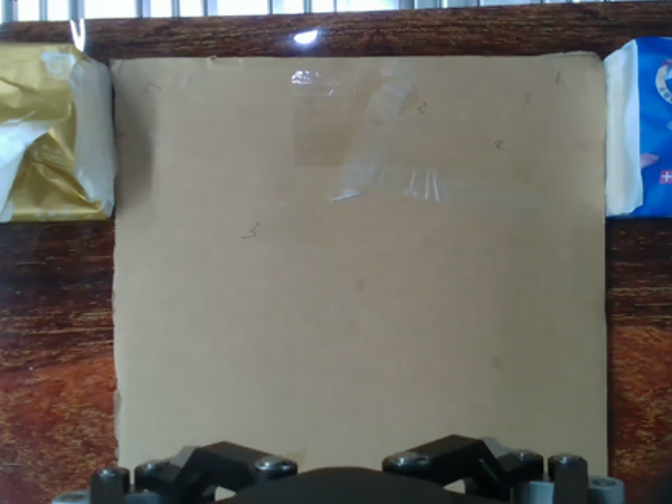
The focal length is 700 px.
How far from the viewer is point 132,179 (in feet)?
1.35

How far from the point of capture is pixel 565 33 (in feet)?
1.35

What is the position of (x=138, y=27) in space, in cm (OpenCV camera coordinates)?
(-11.6, -13.3, 41.7)

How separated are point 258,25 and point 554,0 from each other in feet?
0.58

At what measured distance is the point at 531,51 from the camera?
0.41 m

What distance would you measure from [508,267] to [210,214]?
0.582 ft

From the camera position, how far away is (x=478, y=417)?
0.41 meters

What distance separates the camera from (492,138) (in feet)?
1.34

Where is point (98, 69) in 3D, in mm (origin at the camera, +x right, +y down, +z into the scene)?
(-134, -104, 401)

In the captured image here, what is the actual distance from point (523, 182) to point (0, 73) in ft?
0.98

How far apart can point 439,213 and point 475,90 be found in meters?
0.07

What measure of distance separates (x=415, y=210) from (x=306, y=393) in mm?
124

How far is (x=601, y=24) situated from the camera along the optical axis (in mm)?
413

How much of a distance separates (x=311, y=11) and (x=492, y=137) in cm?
13.1

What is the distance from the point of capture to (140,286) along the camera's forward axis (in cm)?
41.3

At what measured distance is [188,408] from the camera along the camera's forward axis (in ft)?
1.35

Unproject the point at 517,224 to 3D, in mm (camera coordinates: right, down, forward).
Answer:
(107, -16, 409)

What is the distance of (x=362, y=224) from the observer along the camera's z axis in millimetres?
409
